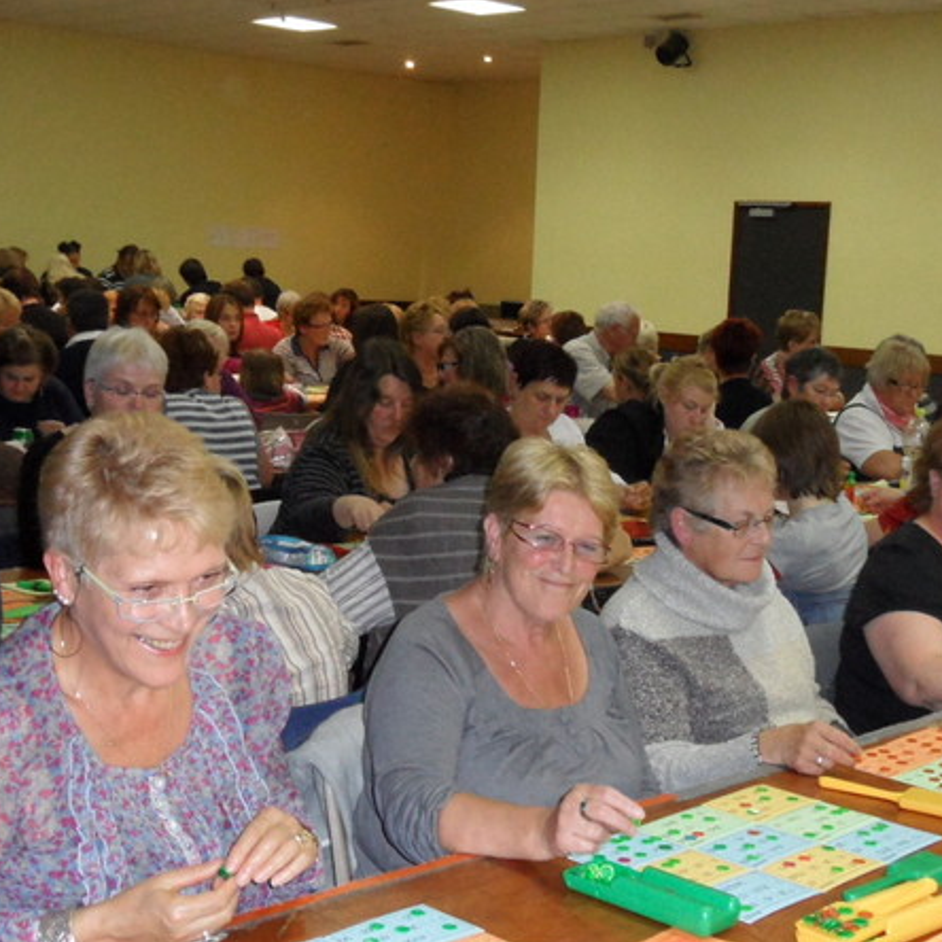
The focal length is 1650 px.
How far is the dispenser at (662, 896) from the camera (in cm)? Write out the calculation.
Edge pixels: (569, 866), (737, 923)
True span ≈ 20.6 cm
Span in pixels = sqrt((737 - 569)^2 + (923 - 866)^2) = 177 px
Distance from the camera = focal length * true span / span in pixels = 1650 * 20.6 / 177 = 192.0 cm
